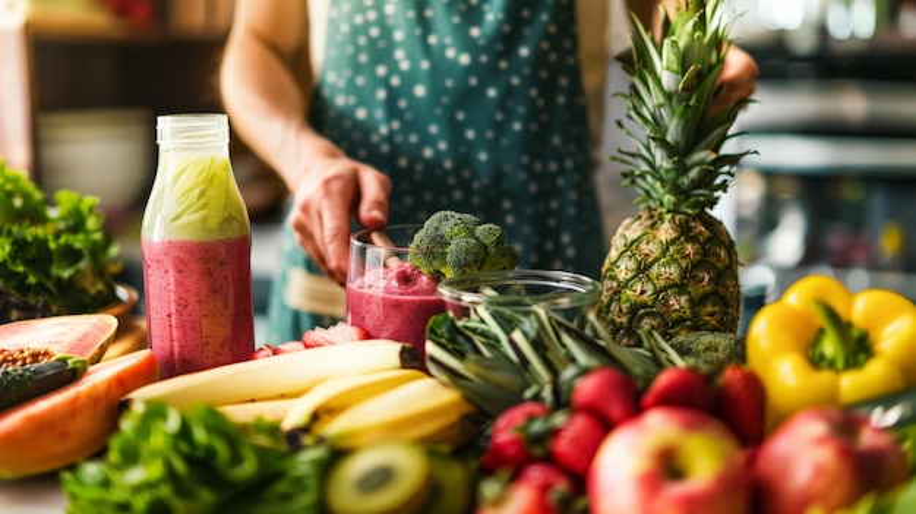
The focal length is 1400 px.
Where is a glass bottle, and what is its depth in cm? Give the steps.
Position in the image: (196, 249)
Edge pixels: (190, 114), (199, 369)
Apparent span = √((199 − 190)² + (369 − 114)²) = 255 px
Physical span ≈ 17.2 cm
Depth = focal length × physical span ÷ apparent span = 1400 × 17.2 ÷ 255 = 94.4 cm
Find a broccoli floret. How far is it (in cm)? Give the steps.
Position in the image: (460, 246)
Edge pixels: (410, 243), (517, 251)
Apparent span = √((517 − 410)² + (251 − 243)²) = 107 px
Physical span ≈ 7.2 cm
Depth = focal length × physical span ÷ apparent span = 1400 × 7.2 ÷ 107 = 94.2 cm
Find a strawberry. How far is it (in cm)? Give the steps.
Position in the image: (742, 403)
Edge pixels: (732, 366), (752, 445)
Apparent span = √((752 − 732)² + (445 − 366)²) = 81 px
Physical span ≈ 4.5 cm
Depth = focal length × physical span ÷ apparent span = 1400 × 4.5 ÷ 81 = 77.8 cm
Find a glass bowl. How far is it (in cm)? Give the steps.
Position in the image: (523, 292)
Edge pixels: (438, 290), (600, 293)
Apparent span = √((600 − 438)² + (293 − 290)²) = 162 px
Physical span ≈ 10.7 cm
Depth = focal length × physical span ÷ apparent span = 1400 × 10.7 ÷ 162 = 92.5 cm
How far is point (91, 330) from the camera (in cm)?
98.2
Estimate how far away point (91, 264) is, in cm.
115.0
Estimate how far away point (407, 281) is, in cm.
96.3
